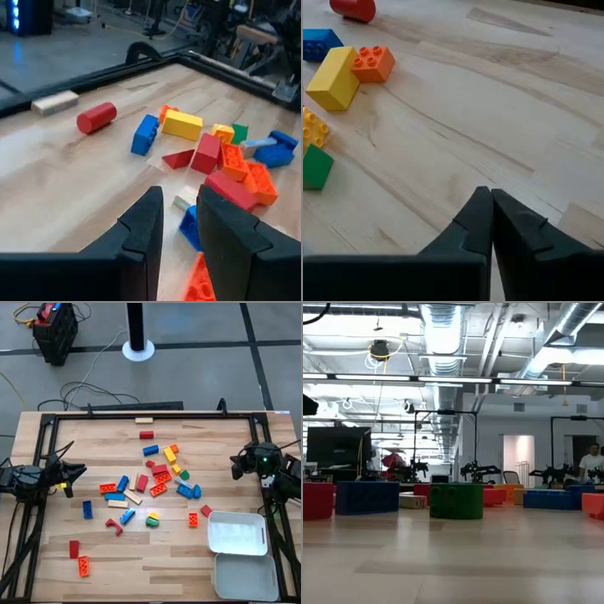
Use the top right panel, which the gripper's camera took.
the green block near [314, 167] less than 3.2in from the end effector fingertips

Nope.

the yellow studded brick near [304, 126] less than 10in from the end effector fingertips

Yep.

